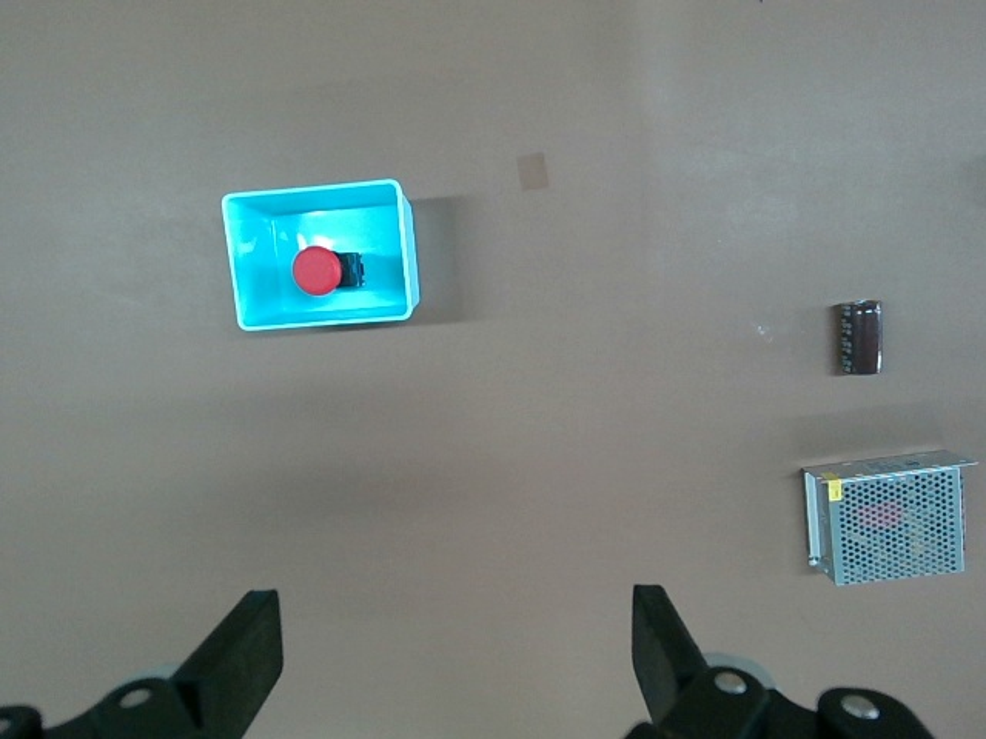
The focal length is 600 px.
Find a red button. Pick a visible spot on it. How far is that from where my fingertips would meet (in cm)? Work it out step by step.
Where the fingertips would meet: at (460, 601), depth ~ 16.4 cm
Red button: at (316, 268), depth ~ 46.0 cm
Ahead = object depth - fingertip depth = 46.0 - 16.4 = 29.6 cm
Right of the fingertips ~ -12.9 cm
Down from the fingertips ~ -14.5 cm
Total distance = sqrt(ahead**2 + right**2 + down**2) = sqrt(29.6**2 + (-12.9)**2 + (-14.5)**2) = 35.4 cm
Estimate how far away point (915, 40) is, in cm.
48.2
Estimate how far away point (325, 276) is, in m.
0.46
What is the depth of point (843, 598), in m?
0.56
